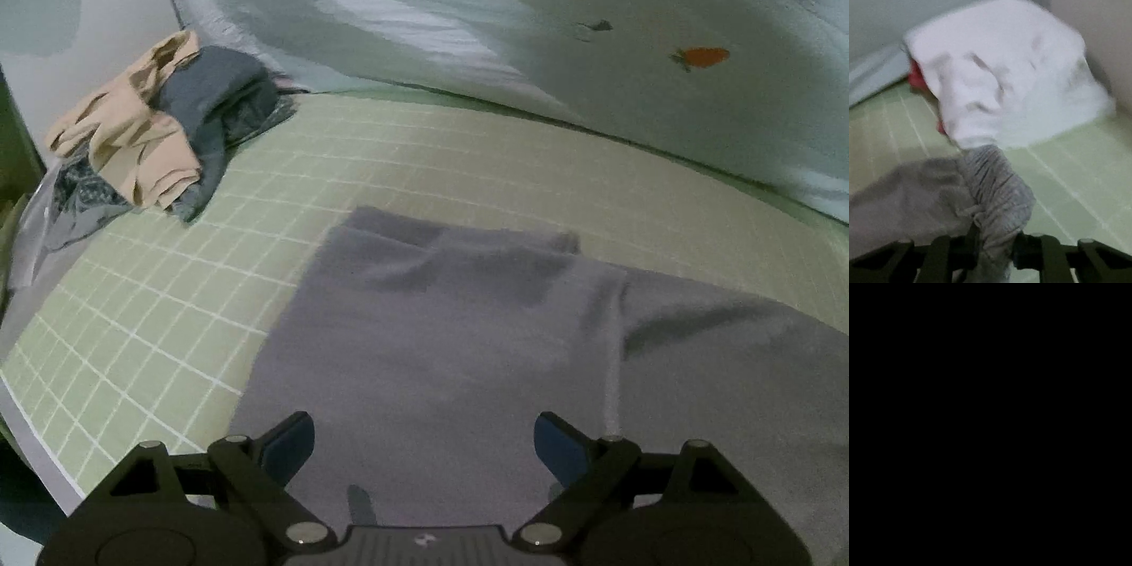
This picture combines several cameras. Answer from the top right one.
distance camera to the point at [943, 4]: 0.388 metres
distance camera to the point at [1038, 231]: 0.196 metres
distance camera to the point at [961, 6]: 0.407 metres
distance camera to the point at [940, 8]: 0.392 metres
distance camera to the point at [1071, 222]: 0.200 metres
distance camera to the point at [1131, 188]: 0.225 metres
